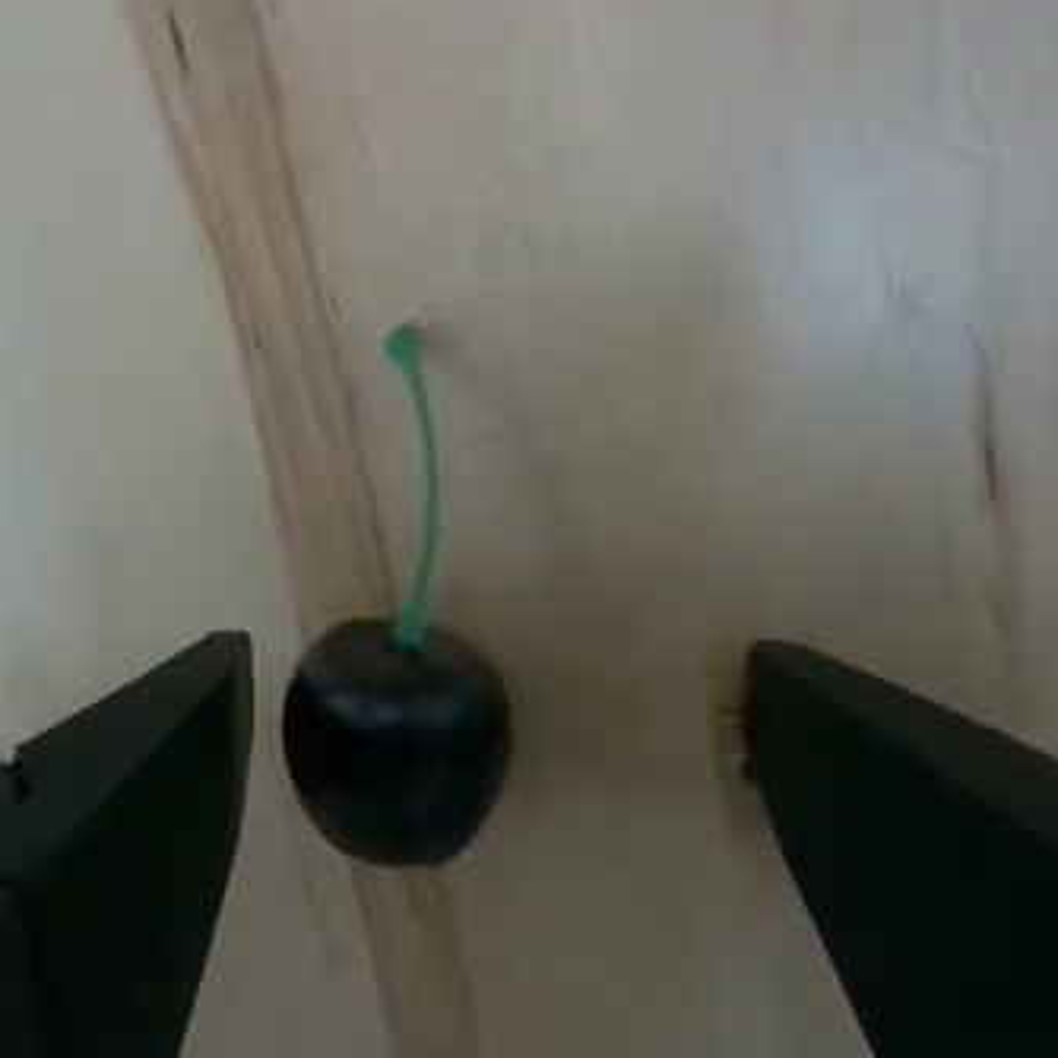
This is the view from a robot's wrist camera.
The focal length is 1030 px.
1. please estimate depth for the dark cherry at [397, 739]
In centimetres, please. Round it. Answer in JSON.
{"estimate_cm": 11}
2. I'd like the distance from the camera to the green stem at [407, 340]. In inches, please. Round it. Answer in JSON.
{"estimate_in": 4}
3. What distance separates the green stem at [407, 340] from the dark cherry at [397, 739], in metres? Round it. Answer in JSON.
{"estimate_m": 0.04}
